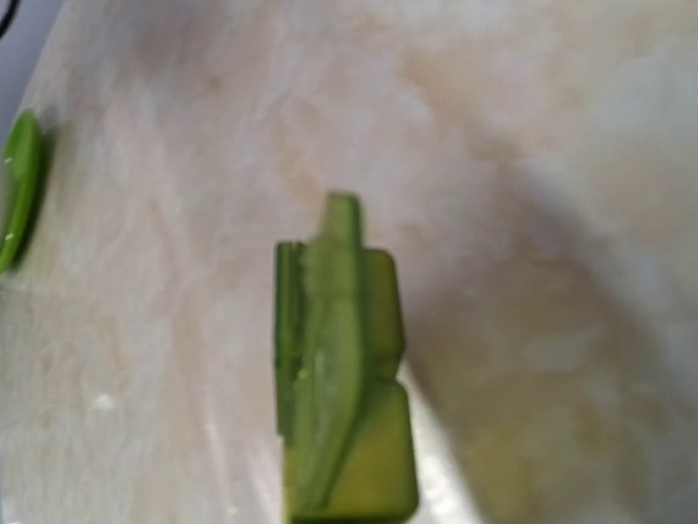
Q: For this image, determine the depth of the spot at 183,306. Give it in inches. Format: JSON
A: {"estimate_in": 9.5}
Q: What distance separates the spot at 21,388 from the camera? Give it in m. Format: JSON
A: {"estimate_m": 0.407}
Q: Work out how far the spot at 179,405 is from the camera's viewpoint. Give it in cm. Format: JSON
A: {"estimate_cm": 23.0}
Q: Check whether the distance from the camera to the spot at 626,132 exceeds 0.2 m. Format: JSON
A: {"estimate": false}
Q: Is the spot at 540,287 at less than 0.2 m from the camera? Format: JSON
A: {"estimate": true}
